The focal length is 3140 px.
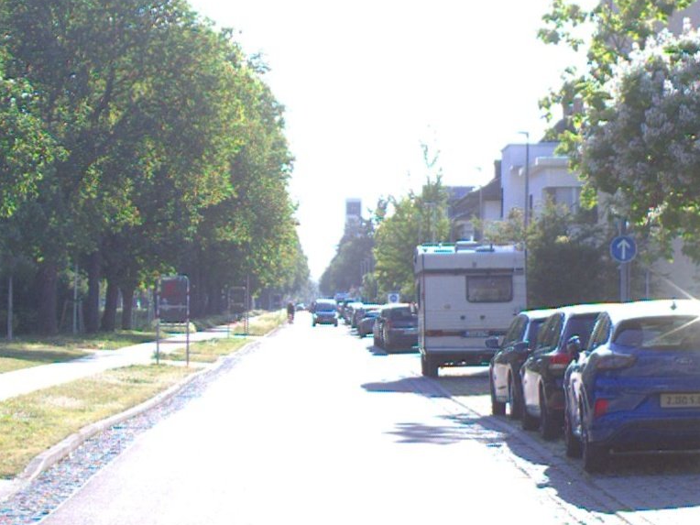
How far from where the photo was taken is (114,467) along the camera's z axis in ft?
97.7

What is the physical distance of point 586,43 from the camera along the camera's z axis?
58.6 meters

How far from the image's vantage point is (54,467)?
28847 millimetres

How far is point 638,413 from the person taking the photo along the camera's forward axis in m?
28.0

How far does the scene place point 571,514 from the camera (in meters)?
23.4

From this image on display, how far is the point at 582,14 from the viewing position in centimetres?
5932

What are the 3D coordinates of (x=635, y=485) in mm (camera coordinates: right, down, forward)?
(2475, 1917, 27206)

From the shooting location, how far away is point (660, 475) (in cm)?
2811

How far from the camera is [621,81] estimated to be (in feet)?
163

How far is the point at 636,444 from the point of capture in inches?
1106
